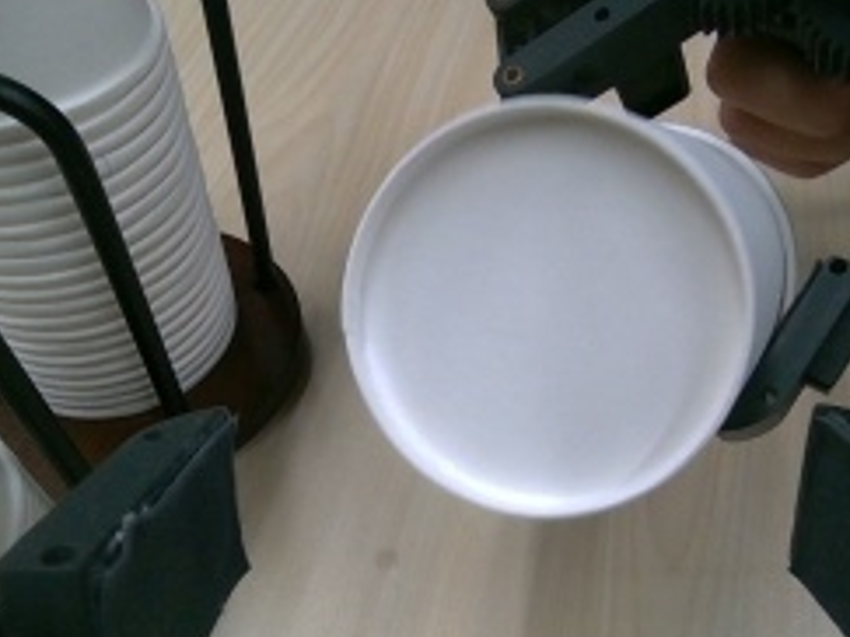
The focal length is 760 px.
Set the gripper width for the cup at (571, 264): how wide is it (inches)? Approximately 2.1in
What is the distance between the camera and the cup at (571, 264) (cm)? Approximately 9.8cm
